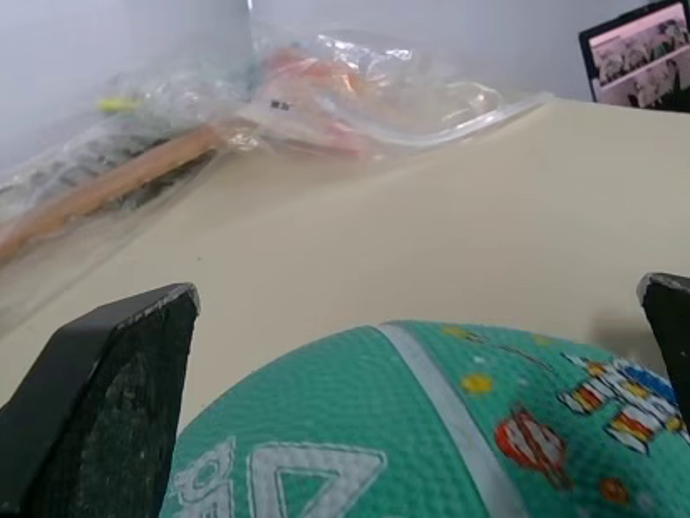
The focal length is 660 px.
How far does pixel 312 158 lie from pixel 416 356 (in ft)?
1.384

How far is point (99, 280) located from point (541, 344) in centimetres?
35.4

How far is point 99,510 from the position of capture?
68 millimetres

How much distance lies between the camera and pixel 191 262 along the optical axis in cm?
44.0

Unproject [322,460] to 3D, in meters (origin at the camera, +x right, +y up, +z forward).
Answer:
(-0.004, -0.035, 0.115)

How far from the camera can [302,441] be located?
12.1 cm

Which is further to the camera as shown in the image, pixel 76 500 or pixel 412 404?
pixel 412 404

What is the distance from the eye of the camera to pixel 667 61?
0.968 m

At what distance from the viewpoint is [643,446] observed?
10.7 cm

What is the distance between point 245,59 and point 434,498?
649mm

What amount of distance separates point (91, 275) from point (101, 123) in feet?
0.761

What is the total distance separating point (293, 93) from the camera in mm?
602

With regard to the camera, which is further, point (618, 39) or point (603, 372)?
point (618, 39)

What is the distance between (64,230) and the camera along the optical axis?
18.90 inches

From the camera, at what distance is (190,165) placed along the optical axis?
55.3 cm

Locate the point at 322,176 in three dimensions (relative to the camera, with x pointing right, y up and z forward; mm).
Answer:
(-18, 66, 531)

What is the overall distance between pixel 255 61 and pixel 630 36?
56.6 centimetres

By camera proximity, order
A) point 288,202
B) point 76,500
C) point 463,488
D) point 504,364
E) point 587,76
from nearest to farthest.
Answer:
point 76,500 → point 463,488 → point 504,364 → point 288,202 → point 587,76

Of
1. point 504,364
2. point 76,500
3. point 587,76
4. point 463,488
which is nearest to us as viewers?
point 76,500

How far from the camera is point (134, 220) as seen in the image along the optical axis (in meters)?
0.492

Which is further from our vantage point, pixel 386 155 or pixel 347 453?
pixel 386 155

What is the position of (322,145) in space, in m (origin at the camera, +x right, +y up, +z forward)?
(-0.018, 0.093, 0.536)

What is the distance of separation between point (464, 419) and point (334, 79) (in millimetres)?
546
